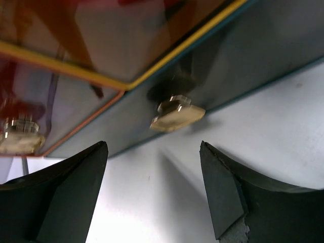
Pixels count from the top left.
* **true width of the brass knob at (x=177, y=113):** 35 mm.
